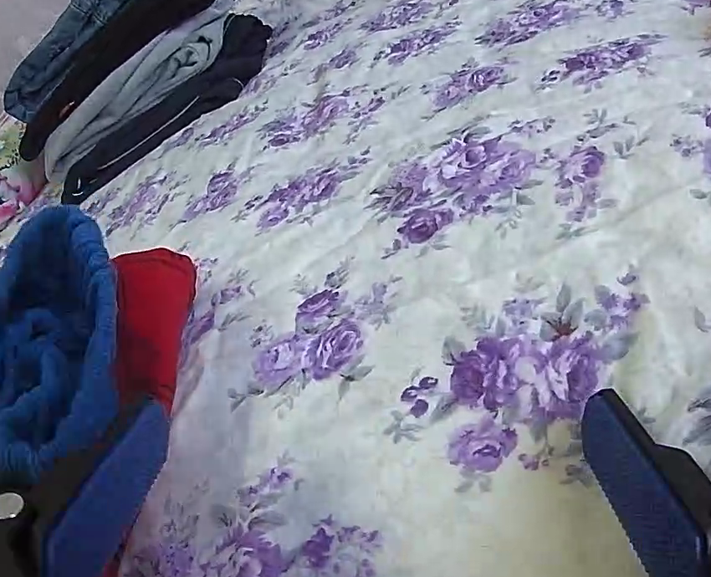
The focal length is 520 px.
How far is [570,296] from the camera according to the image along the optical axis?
13.3 cm

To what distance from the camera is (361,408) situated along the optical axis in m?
0.146

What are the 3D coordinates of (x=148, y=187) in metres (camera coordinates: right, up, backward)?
(-0.164, 0.077, -0.378)

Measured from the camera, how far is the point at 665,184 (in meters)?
0.139

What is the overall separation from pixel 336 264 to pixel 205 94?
345 mm

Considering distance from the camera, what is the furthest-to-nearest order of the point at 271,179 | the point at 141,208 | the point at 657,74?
the point at 141,208, the point at 271,179, the point at 657,74

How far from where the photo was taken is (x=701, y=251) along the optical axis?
11.8 centimetres

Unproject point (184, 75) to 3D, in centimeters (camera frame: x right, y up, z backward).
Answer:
(-17.1, 20.6, -45.8)

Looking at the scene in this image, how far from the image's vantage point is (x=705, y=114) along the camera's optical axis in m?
0.148

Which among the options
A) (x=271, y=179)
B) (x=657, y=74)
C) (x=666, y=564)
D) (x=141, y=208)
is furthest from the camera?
(x=141, y=208)

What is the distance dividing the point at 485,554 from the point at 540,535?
0.013 meters

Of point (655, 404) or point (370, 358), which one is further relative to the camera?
point (370, 358)

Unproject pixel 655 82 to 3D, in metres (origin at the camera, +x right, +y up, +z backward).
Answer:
(0.124, 0.084, -0.175)

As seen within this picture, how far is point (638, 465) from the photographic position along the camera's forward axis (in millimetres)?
79

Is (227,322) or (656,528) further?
(227,322)

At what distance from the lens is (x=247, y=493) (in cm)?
14.4

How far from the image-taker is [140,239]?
1.032 feet

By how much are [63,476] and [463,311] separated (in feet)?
0.378

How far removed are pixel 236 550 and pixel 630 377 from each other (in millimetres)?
114

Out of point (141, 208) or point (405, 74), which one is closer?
point (405, 74)

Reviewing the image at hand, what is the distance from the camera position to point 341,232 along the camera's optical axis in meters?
0.211

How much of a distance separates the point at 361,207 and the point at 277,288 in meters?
0.050
